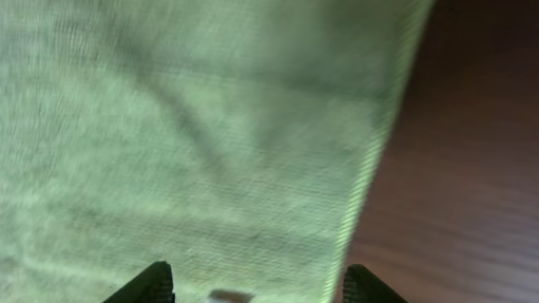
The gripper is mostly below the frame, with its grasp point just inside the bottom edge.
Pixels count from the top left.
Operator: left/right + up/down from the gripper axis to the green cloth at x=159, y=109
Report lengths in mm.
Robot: left 37 millimetres, up 36 millimetres
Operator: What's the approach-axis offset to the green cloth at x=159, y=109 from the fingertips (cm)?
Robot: about 5.6 centimetres
